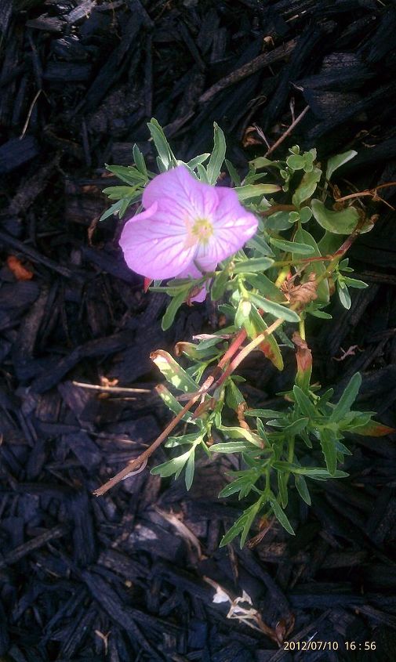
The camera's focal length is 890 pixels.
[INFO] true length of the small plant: 17.9cm.
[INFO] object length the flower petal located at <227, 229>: 2.6cm.
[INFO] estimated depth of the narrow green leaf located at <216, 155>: 35.7cm.
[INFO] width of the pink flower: 5.0cm.
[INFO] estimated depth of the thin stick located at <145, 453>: 36.6cm.
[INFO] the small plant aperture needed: 8.8cm.
